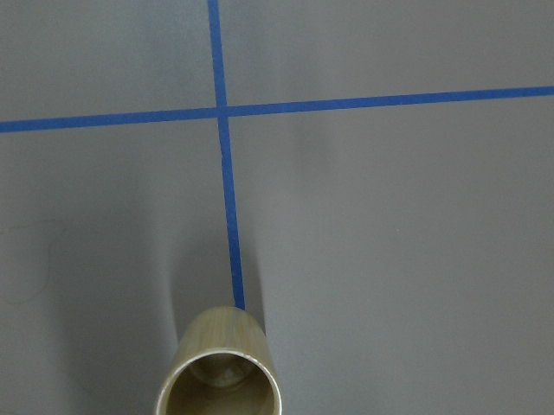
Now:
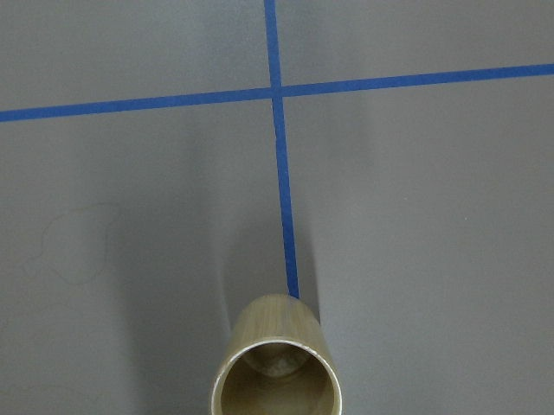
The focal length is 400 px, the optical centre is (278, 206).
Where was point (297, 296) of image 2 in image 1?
[243, 308]
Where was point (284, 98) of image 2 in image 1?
[230, 118]
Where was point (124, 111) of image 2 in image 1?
[68, 127]
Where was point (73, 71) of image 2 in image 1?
[14, 87]
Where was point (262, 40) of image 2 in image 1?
[208, 62]
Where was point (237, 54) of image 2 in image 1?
[183, 74]
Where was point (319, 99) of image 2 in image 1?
[263, 120]
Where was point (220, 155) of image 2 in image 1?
[166, 172]
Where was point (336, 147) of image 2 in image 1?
[279, 165]
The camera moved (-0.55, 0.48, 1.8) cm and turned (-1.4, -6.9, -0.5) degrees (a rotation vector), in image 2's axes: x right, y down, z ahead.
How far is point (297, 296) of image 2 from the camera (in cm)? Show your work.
Same point in image 1: (243, 308)
Lens distortion: small
With the camera's turn undone = (243, 308) rotated by (1.4, 6.9, 0.5) degrees = (290, 297)
Parallax in x = 290 − 297 = -7 px, too small to triangulate
Depth by eye ≈ 37.0 cm
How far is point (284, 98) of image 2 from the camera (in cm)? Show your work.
Same point in image 1: (230, 118)
Lens distortion: small
With the camera's turn undone = (230, 118) rotated by (1.4, 6.9, 0.5) degrees = (279, 108)
Parallax in y = 108 − 98 = 10 px
Pixels from centre = 108 − 206 = -98 px
Depth = (focal length × move down − pixels from centre × move ahead) / parallax = (400 × 0.48 − (-98) × 1.8) / 10 = (192 − (-176.4)) / 10 = 368.4 / 10 = 36.8 cm
